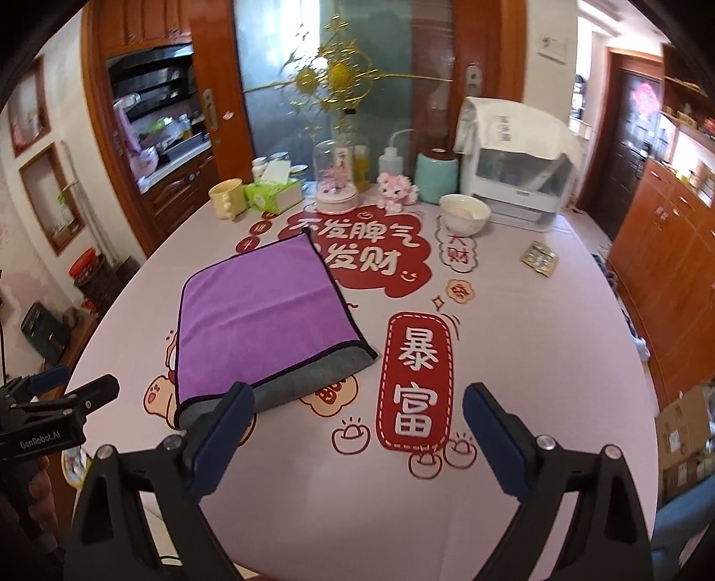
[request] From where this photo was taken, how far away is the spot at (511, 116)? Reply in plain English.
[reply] The spot at (511, 116) lies at roughly 40.4 cm from the camera.
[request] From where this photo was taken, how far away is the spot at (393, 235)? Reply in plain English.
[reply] The spot at (393, 235) lies at roughly 56.5 cm from the camera.
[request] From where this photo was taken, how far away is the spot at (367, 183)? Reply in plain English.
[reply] The spot at (367, 183) lies at roughly 71.9 cm from the camera.
